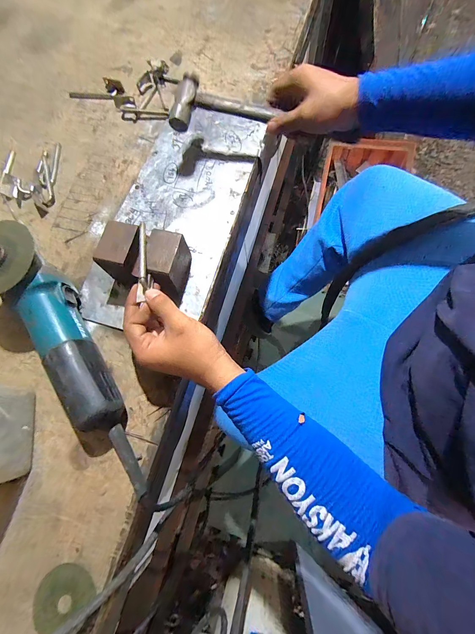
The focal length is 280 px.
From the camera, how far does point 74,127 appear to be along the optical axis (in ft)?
1.702

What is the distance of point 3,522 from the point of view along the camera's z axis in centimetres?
33.6

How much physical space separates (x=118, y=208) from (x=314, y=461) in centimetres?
46.2

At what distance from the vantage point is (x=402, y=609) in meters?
0.228

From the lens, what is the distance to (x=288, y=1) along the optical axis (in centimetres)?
58.1

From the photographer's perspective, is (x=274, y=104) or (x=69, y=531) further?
(x=274, y=104)

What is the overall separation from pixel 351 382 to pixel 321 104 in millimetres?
398

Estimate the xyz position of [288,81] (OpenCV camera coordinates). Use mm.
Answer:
(70, -323, 379)

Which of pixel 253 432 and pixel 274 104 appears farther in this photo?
pixel 274 104

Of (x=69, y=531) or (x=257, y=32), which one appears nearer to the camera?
(x=69, y=531)

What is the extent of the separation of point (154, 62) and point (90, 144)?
0.203m

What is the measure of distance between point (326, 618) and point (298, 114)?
3.480 feet

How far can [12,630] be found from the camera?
295 mm

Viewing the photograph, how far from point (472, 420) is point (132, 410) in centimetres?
37.5

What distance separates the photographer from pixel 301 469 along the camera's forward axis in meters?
0.294

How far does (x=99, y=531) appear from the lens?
0.320 m

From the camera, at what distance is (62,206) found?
46.6 cm

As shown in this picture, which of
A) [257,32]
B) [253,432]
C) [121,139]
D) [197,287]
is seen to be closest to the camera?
[253,432]

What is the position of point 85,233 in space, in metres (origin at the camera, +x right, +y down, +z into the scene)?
(-0.246, -0.135, 0.447)

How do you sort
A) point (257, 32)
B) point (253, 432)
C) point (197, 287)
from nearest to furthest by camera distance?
point (253, 432) < point (197, 287) < point (257, 32)

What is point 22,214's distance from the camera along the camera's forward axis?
466mm

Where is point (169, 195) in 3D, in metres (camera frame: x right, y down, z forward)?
(-0.113, -0.201, 0.457)

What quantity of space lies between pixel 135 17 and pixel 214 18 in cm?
17.5
